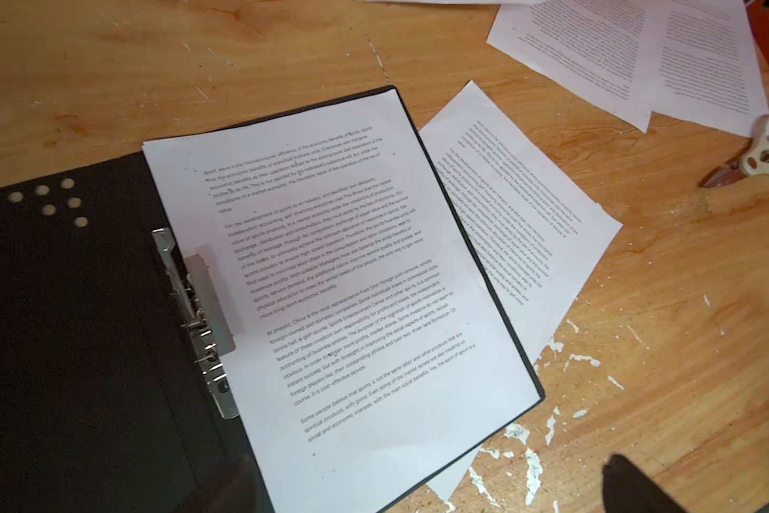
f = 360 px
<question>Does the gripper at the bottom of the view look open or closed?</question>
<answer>Open</answer>
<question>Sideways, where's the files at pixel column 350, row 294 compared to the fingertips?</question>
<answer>Something like 5.7 centimetres to the left.</answer>
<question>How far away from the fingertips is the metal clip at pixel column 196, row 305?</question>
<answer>23.4 centimetres away.</answer>
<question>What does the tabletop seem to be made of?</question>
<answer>Wood</answer>
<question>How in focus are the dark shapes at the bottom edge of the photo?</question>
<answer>Blurry, out of focus</answer>
